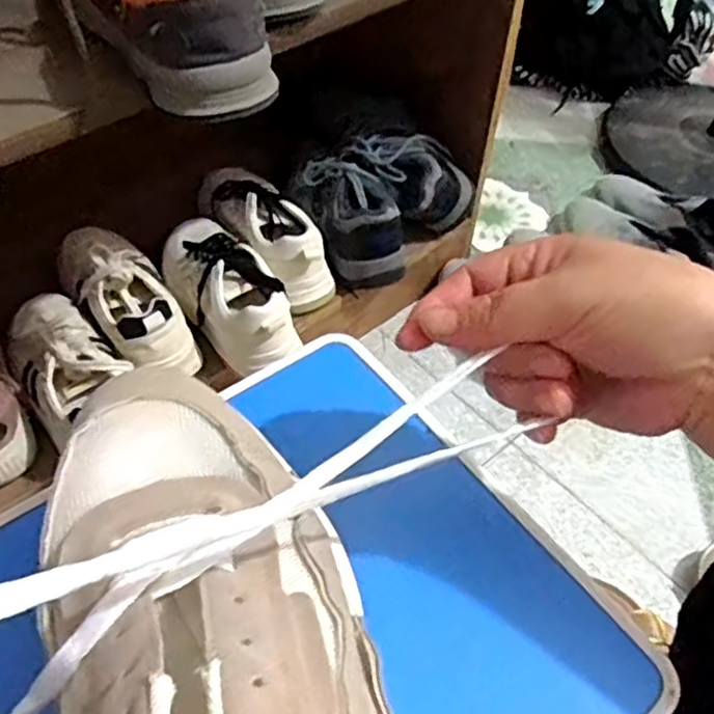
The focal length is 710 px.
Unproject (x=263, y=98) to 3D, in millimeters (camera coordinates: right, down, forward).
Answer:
(-65, -180, 496)

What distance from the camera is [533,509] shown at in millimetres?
831

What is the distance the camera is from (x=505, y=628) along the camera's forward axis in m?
0.304

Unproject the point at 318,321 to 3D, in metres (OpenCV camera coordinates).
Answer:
(-0.049, -0.045, 0.892)

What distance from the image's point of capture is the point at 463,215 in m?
0.952

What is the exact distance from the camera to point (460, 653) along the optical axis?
0.972 ft

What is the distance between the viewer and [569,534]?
0.811 metres

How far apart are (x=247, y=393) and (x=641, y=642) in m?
0.222

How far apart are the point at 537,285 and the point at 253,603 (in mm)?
143

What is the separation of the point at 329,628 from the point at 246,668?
1.59 inches

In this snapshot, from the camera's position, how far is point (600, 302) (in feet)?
0.784

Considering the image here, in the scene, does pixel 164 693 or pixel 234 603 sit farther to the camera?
pixel 234 603

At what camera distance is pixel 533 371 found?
0.851 ft

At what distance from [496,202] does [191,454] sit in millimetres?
1001

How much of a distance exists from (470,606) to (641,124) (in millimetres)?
1186

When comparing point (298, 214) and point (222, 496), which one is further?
point (298, 214)

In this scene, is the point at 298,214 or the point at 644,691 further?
the point at 298,214

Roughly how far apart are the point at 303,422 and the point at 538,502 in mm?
528

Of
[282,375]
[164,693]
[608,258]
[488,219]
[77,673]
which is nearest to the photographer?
[164,693]

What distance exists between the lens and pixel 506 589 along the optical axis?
315 mm

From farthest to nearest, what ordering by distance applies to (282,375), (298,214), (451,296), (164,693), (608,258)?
1. (298,214)
2. (282,375)
3. (451,296)
4. (608,258)
5. (164,693)

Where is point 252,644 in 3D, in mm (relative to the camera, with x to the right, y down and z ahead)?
(-31, 86, 213)

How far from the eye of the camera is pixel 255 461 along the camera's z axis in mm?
289
